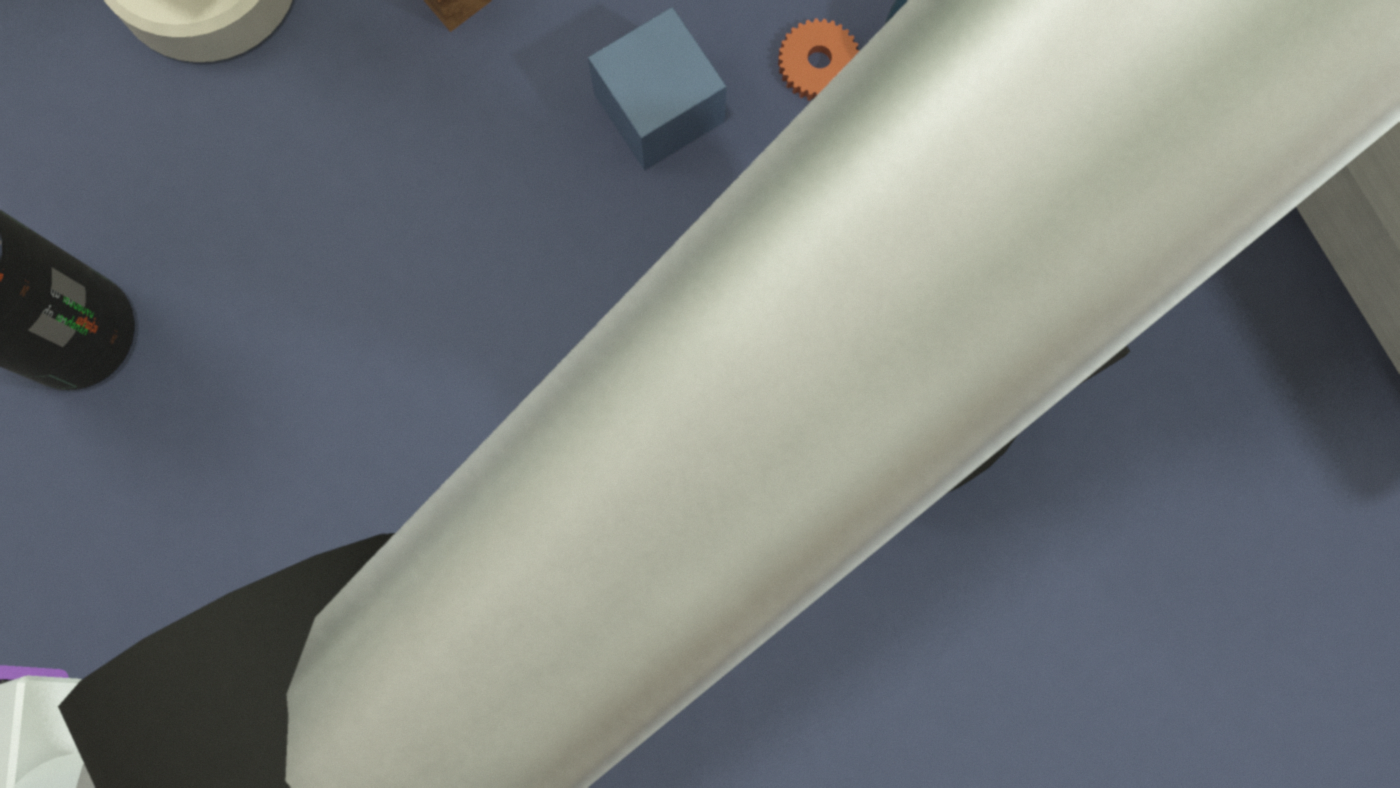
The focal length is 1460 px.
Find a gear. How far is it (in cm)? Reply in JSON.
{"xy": [808, 45], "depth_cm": 65.5}
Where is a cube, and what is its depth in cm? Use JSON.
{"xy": [658, 88], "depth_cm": 61.5}
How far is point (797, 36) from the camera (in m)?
0.66
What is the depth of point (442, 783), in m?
0.28
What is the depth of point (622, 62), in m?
0.62
